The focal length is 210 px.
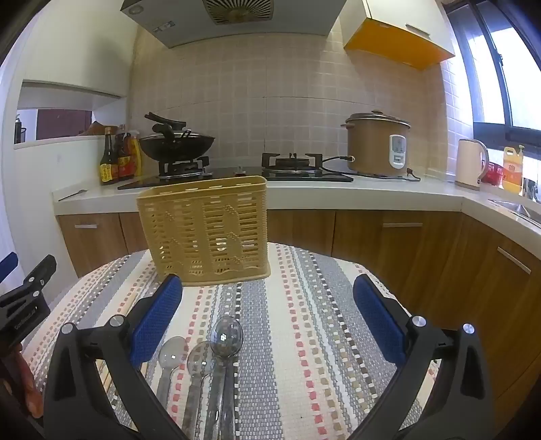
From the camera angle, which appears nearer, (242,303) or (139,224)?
(242,303)

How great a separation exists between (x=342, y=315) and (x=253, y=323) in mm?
111

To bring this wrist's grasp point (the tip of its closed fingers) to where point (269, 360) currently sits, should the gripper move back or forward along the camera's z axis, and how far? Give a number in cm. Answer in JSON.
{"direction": "forward", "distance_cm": 4.9}

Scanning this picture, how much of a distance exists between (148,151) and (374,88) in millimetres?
1141

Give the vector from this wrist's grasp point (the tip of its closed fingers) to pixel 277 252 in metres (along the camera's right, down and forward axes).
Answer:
(0.014, 0.024, 0.259)

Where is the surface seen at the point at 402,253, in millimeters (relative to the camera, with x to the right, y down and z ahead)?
(393, 97, 522)

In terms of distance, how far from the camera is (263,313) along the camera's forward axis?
0.24 metres

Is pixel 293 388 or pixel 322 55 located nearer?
pixel 293 388

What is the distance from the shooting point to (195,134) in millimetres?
633

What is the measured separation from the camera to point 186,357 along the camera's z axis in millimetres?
176

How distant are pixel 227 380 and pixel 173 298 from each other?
5.14 inches

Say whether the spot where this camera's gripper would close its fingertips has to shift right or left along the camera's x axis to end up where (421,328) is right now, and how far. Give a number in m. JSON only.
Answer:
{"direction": "right", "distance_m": 0.054}

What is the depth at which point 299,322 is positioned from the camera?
0.743 feet

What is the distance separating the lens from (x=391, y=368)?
0.475 ft

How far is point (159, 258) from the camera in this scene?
281mm

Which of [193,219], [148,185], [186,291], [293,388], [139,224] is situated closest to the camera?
[293,388]

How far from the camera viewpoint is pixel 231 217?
10.75 inches

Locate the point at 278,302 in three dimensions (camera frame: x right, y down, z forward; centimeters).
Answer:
(1.2, 11.0, 26.4)

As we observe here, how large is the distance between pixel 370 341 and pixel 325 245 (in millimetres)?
343

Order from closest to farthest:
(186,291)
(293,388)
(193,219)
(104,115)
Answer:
1. (293,388)
2. (193,219)
3. (186,291)
4. (104,115)

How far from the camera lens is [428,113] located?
33.98 inches

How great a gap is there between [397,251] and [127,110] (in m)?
1.47

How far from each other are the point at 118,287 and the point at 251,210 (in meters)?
0.27

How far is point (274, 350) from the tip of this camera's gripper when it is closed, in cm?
12.0

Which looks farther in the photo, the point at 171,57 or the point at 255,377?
the point at 171,57

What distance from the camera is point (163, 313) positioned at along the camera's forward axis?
80 millimetres

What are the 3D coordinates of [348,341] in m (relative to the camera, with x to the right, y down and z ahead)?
(0.087, 0.134, 0.190)
